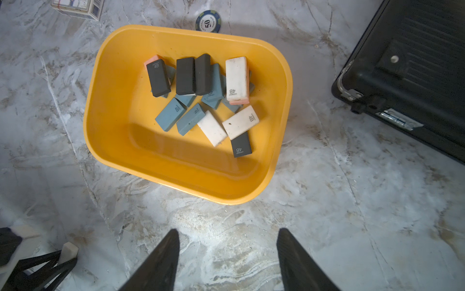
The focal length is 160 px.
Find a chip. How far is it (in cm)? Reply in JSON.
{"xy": [208, 21], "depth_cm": 24.7}
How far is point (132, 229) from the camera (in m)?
0.267
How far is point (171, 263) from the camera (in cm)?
8.3
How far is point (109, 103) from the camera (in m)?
0.232
